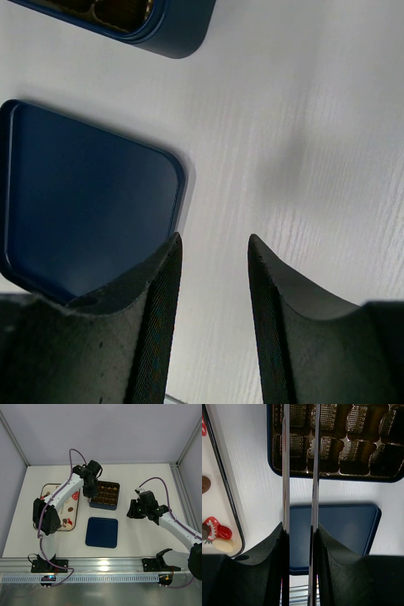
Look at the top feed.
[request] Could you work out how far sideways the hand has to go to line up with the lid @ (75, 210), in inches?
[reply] left 5.0 inches
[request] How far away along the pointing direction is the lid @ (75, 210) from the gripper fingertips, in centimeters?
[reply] 9.9 centimeters
